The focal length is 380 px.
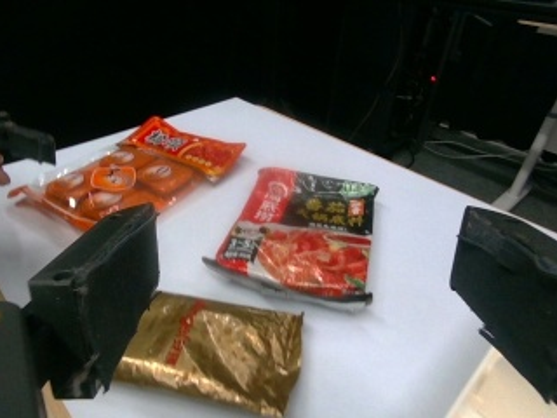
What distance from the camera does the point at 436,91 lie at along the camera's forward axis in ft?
5.248

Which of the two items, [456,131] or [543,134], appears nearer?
[543,134]

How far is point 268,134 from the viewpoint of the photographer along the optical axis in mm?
635

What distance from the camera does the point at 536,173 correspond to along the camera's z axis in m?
1.850

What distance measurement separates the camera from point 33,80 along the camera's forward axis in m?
1.001

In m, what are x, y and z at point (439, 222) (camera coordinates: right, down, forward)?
(0.196, 0.016, 0.465)

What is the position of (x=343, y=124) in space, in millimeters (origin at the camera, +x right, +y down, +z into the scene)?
(290, -376, 1694)

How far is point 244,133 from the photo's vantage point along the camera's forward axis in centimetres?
63.4

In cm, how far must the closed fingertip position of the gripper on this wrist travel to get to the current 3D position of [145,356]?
20.9

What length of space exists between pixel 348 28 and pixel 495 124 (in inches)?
44.44

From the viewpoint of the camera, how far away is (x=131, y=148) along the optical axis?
0.533 meters

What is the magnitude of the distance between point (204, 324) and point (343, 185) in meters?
0.253

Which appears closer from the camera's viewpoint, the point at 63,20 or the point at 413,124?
the point at 63,20

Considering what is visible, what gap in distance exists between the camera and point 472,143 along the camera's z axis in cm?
209.5

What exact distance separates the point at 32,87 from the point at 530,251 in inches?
48.19

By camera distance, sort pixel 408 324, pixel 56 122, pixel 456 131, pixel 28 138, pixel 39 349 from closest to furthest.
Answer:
pixel 39 349 < pixel 28 138 < pixel 408 324 < pixel 56 122 < pixel 456 131

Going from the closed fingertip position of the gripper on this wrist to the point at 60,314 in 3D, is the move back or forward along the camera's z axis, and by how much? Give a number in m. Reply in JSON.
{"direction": "back", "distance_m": 0.052}

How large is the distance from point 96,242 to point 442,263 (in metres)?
0.398

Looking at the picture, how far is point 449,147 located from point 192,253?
198.2 cm

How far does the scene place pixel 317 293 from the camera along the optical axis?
32.4 cm

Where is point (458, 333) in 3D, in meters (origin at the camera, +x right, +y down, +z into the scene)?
(0.158, 0.109, 0.335)

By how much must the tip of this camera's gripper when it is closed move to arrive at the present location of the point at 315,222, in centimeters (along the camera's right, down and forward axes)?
(3.6, 0.8, 30.7)

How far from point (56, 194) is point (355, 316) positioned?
1.180 feet

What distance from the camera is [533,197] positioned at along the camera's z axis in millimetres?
1710

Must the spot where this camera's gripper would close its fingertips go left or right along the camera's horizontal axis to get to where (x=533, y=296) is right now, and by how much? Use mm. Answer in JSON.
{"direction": "right", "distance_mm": 43}

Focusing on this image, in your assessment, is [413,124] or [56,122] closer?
[56,122]

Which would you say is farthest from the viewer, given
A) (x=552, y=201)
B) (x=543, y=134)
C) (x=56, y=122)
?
(x=552, y=201)
